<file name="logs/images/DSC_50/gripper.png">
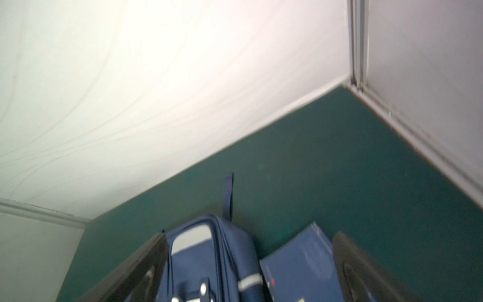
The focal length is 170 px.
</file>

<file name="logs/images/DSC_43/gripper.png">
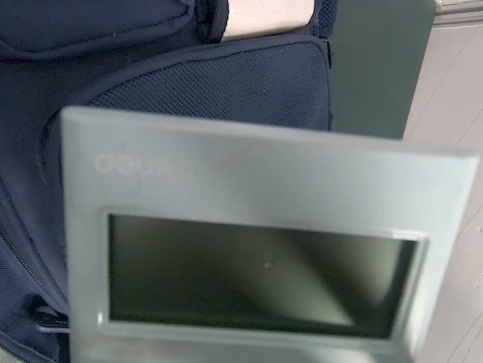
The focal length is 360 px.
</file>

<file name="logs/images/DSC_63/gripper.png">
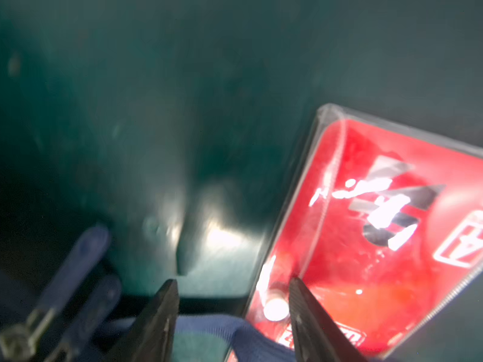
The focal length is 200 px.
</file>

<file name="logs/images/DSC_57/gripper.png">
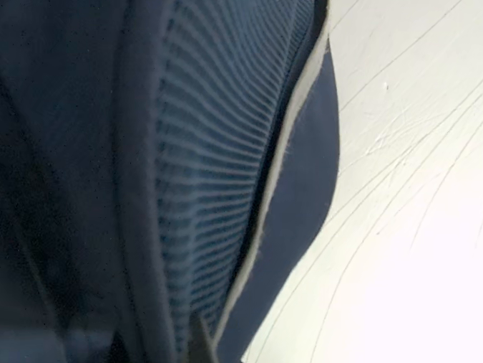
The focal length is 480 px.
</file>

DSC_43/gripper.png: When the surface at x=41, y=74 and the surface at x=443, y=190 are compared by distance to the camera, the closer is the surface at x=443, y=190.
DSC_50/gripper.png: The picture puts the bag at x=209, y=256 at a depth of 327 mm.
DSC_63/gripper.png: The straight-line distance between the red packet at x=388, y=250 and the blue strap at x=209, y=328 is 100 mm.
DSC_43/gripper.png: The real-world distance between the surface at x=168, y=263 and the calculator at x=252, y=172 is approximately 22 mm.
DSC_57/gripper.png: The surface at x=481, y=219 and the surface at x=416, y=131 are 131 mm apart.
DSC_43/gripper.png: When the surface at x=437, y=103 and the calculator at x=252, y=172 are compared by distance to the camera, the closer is the calculator at x=252, y=172.
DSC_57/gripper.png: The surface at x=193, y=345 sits 93 mm from the camera.
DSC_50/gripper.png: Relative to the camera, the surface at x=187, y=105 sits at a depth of 460 mm.
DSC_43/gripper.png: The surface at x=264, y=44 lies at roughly 247 mm from the camera.
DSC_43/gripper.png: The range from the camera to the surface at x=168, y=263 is 66 mm.
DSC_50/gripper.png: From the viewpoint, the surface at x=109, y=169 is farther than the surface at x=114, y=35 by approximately 244 mm.
